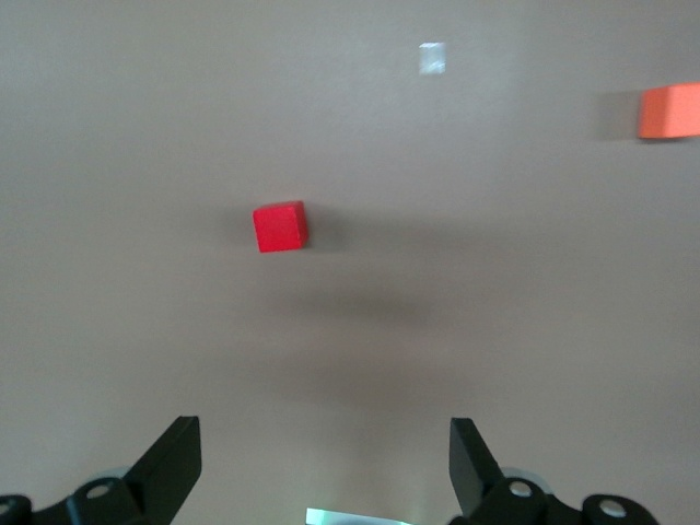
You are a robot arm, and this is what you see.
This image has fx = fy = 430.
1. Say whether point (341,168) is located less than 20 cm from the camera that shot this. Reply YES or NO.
NO.
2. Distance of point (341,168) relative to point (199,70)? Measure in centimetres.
19.4 cm.
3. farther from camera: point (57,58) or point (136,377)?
Point (136,377).
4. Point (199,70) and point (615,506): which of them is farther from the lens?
Point (199,70).
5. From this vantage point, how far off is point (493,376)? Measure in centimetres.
55.8 cm.
